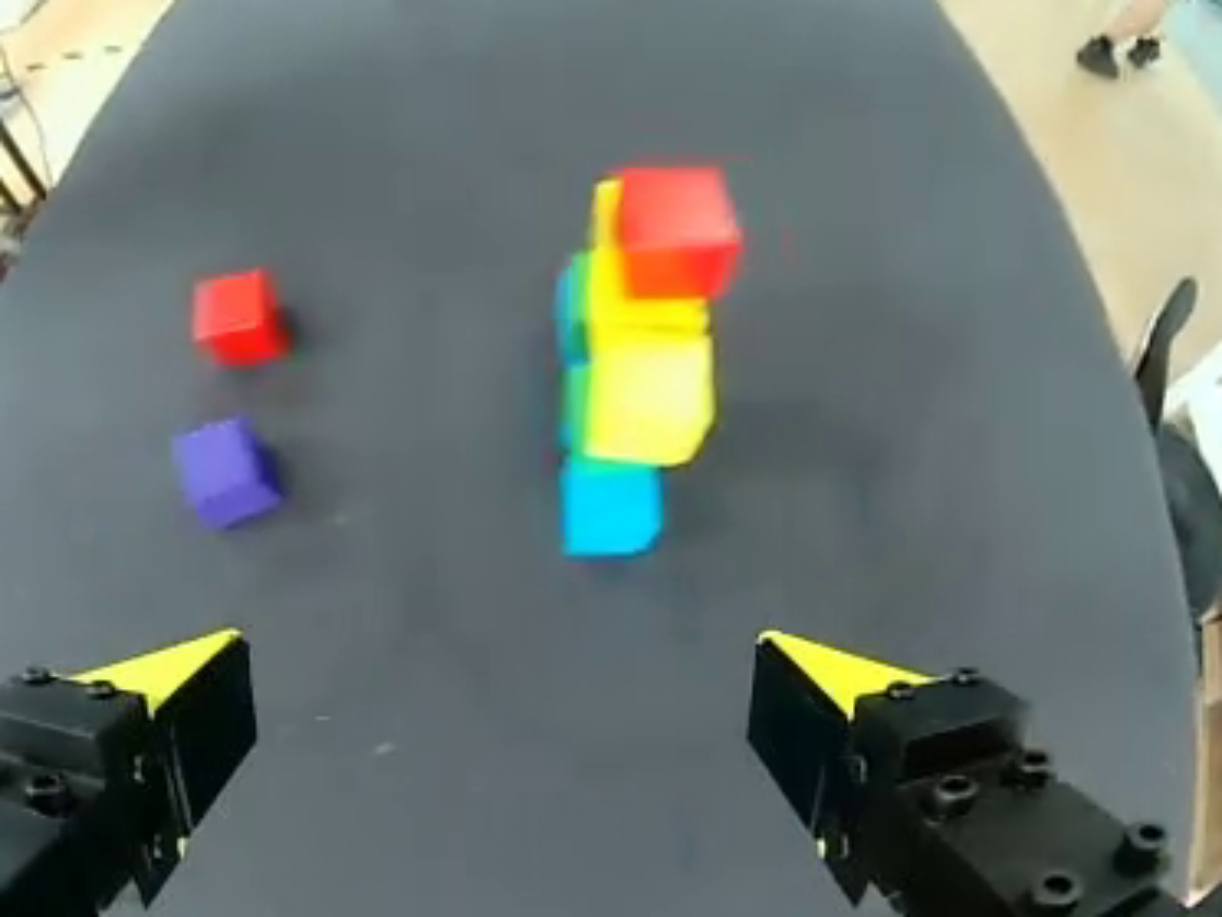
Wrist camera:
If you read the photo like a line of Hebrew text, does the purple cube at (225,465) come before or after the middle? -> after
Going left to right through the image, is the blue cube at (612,497) the first of the purple cube at (225,465) and the blue cube at (612,497) you would count? -> no
In top-left-origin pixel coordinates, would checking whether the y of the red cube at (678,235) exceeds the y of the blue cube at (612,497) return true? -> no
If each object's y is its pixel distance from the top edge of the image, which is nearer zero, the red cube at (678,235) or the yellow cube at (648,376)? -> the red cube
